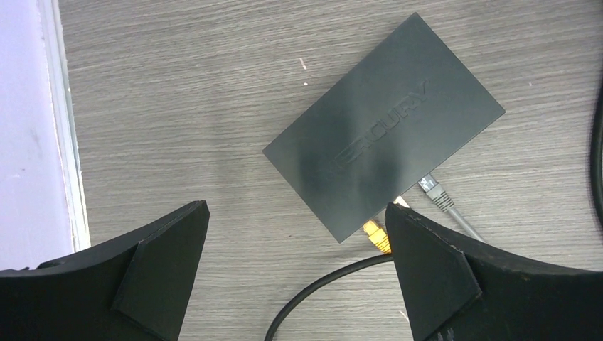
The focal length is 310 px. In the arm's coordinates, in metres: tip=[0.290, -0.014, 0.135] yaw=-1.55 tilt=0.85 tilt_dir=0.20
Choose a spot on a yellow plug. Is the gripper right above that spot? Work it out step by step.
Yellow plug: pixel (377, 234)
Where the gripper would land: (320, 189)
Gap right in the picture: about 0.045 m
Gap up in the picture: about -0.037 m
Picture right, in the arm's axes = (cos(yaw), sin(yaw)) = (cos(-1.55), sin(-1.55)) = (0.021, -1.000)
Picture up, in the arm's axes = (-sin(yaw), cos(yaw)) = (1.000, 0.021)
Move = gap right * picture right + gap up * picture up = 0.045 * (0.021, -1.000) + (-0.037) * (1.000, 0.021) = (-0.036, -0.046) m
Goal = tip + move = (0.290, -0.014) + (-0.036, -0.046) = (0.254, -0.060) m
Distance to move = sqrt((-0.036)^2 + (-0.046)^2) = 0.058 m
Lined up (within 0.02 m)? 0.058 >= 0.02, so no
